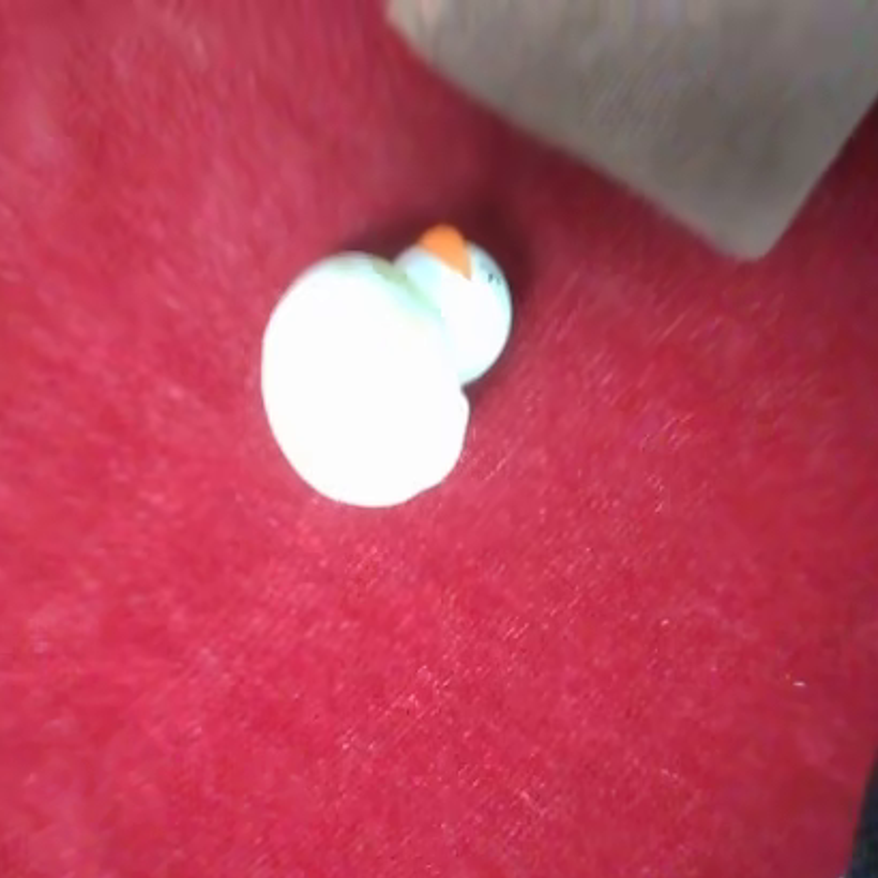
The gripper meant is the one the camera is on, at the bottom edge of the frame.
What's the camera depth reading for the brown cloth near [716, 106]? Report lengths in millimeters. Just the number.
236
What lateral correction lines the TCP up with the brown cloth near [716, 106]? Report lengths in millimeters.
69 to the right
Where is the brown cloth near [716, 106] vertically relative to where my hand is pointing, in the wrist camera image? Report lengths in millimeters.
52 up
